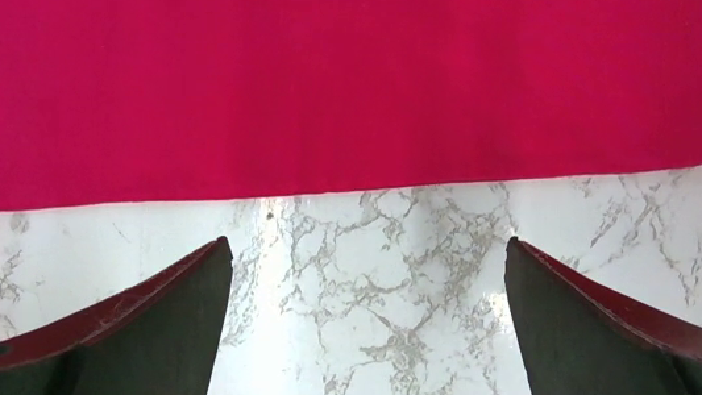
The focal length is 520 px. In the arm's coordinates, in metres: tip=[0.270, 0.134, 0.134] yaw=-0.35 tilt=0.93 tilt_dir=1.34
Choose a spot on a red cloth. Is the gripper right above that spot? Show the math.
Red cloth: pixel (181, 32)
Spot straight below the gripper: (404, 233)
Error right in the picture ≈ -0.124 m
Error up in the picture ≈ 0.112 m
Picture right, in the arm's axes = (cos(yaw), sin(yaw)) = (cos(-0.35), sin(-0.35)) = (0.939, -0.343)
Picture up, in the arm's axes = (-sin(yaw), cos(yaw)) = (0.343, 0.939)
Move = error right * picture right + error up * picture up = -0.124 * (0.939, -0.343) + 0.112 * (0.343, 0.939) = (-0.078, 0.148) m
New position = tip + move = (0.270, 0.134) + (-0.078, 0.148) = (0.192, 0.282) m
Distance to move = sqrt((-0.078)^2 + 0.148^2) = 0.167 m
Lined up (within 0.02 m)? 0.167 >= 0.02, so no
